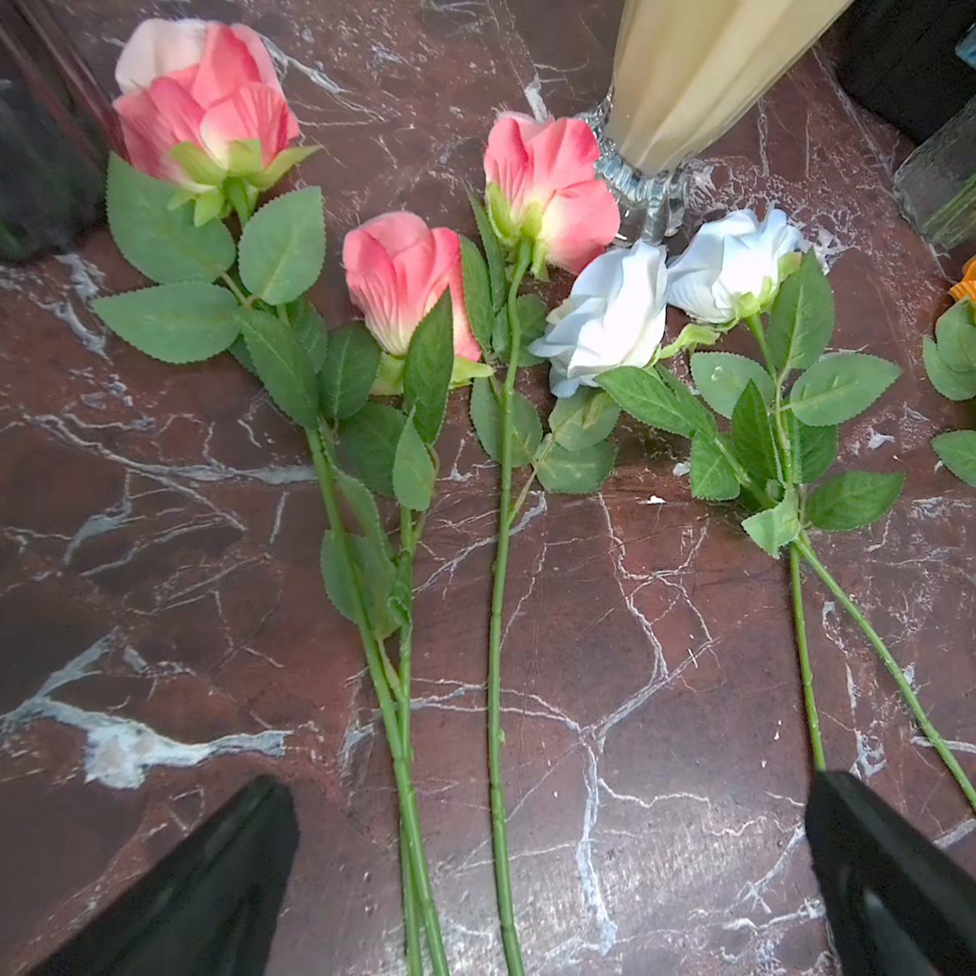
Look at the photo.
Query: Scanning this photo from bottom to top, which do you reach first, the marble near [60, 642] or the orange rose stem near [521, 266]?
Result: The marble
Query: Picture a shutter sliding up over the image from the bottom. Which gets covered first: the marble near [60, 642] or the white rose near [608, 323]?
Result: The marble
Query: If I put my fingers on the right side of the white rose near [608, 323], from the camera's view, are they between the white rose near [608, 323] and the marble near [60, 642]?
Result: No
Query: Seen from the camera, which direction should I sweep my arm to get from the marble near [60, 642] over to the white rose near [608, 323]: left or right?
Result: Right
